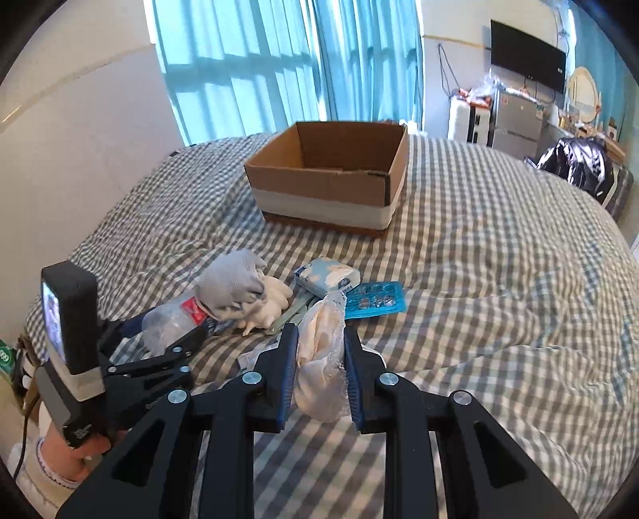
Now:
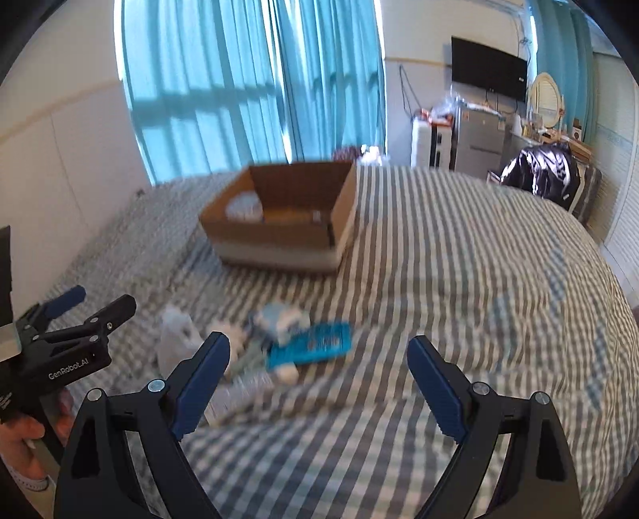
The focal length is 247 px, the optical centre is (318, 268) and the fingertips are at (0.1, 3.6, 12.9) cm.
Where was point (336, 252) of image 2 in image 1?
[389, 212]
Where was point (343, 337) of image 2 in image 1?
[396, 298]
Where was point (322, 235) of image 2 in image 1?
[379, 191]
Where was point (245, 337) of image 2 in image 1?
[290, 293]
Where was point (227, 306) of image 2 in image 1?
[269, 261]
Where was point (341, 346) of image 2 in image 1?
[394, 307]
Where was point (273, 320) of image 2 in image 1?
[323, 276]
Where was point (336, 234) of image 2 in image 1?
[392, 193]
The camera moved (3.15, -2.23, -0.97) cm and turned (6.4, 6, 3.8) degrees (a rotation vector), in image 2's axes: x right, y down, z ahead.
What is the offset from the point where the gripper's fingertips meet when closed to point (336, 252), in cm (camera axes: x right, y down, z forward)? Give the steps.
In image 1: (389, 212)
Lens distortion: too large to triangulate
Depth ≈ 34.6 cm
Right of the camera = (x - centre x) × depth / focal length = (336 - 318) × 34.6 / 247 = 2.5 cm
Down from the camera = (y - centre y) × depth / focal length = (252 - 268) × 34.6 / 247 = -2.2 cm
Offset = (right, down, depth) - fingertips = (2.5, -2.2, 34.6) - (0.1, 3.6, 12.9) = (2.4, -5.8, 21.7) cm
Would the fingertips close on that exact spot? no
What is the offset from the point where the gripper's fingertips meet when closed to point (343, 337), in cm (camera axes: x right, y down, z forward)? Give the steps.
In image 1: (396, 298)
Lens distortion: too large to triangulate
Depth ≈ 26.9 cm
Right of the camera ≈ 2.7 cm
Down from the camera ≈ 7.7 cm
Offset = (right, down, depth) - fingertips = (2.7, 7.7, 26.9) - (0.1, 3.6, 12.9) = (2.6, 4.1, 14.0) cm
Would the fingertips close on that exact spot? no
